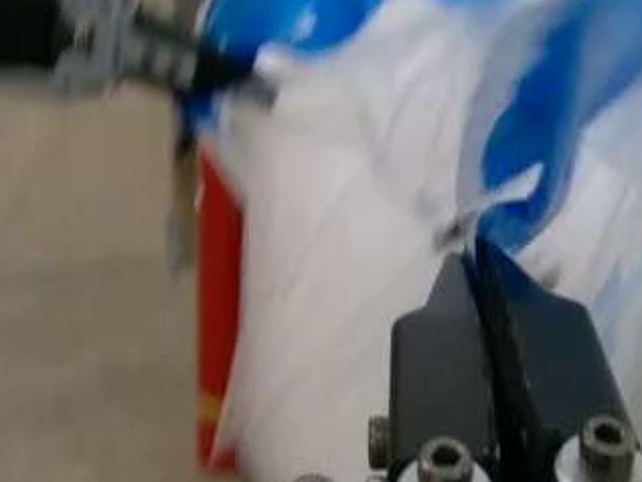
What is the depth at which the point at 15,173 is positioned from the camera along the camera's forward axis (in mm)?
2093

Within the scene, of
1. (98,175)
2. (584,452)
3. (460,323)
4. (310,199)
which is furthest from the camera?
(98,175)

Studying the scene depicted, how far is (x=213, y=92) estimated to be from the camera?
0.287m

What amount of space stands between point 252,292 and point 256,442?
0.174 metres

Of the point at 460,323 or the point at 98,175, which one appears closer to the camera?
the point at 460,323

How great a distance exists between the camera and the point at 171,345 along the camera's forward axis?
1621 mm

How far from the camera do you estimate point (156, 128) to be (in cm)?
223.0

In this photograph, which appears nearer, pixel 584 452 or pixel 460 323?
pixel 584 452

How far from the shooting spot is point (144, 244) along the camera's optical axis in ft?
7.531

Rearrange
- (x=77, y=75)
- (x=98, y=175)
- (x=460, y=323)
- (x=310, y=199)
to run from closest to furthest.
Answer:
(x=460, y=323) → (x=77, y=75) → (x=310, y=199) → (x=98, y=175)

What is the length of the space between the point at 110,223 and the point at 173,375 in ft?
2.867

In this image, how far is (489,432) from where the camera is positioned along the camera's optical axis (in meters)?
0.092

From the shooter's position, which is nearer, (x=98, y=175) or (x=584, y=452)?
(x=584, y=452)

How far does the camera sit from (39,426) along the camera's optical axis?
1.262m

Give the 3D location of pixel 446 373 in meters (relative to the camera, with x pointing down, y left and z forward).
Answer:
(0.016, -0.020, 0.103)

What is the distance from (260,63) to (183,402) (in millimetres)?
1135

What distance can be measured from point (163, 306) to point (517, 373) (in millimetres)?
1821

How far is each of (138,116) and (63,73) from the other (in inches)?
78.86

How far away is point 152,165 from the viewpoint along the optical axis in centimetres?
225.9

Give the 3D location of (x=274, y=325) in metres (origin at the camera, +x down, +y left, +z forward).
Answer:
(0.091, 0.065, 0.962)

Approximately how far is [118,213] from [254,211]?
1351 millimetres

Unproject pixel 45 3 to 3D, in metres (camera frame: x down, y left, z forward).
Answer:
(-0.065, 0.100, 0.261)

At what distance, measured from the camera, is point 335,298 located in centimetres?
82.4
